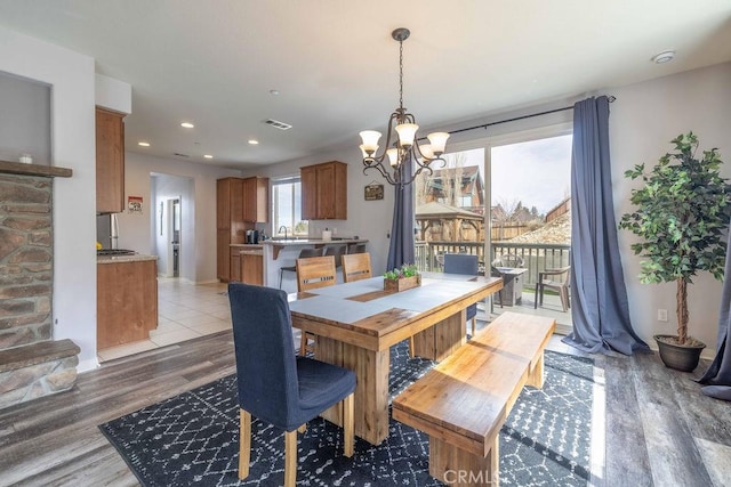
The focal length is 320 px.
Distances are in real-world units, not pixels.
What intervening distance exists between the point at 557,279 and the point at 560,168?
1.40 meters

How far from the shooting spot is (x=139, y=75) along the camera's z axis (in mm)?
3113

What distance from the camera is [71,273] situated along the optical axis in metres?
2.70

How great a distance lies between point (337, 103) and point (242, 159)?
3.60m

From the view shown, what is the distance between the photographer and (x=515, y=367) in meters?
1.76

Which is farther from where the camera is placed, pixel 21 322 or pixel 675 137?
pixel 675 137

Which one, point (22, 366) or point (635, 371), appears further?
point (635, 371)

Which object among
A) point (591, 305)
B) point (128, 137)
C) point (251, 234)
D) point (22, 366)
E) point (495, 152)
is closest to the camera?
point (22, 366)

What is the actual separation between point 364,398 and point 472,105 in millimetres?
3464

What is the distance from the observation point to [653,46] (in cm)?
261

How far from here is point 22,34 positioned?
2.48 metres

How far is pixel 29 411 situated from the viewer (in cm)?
214

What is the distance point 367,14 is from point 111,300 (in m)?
3.47

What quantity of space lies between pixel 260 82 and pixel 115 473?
3.24 metres

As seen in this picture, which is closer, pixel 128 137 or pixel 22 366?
pixel 22 366

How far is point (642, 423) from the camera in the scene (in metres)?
2.00

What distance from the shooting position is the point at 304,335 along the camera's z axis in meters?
2.62

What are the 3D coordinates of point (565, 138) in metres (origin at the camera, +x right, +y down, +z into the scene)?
(2.34, -1.23, 3.74)

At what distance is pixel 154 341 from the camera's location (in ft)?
11.3

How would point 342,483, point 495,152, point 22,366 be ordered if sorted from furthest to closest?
point 495,152 > point 22,366 > point 342,483

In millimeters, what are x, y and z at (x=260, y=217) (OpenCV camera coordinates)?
(-2279, -573, 6980)

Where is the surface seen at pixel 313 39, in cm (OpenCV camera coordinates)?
(-41, -160, 251)

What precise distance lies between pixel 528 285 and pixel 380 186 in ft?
8.50
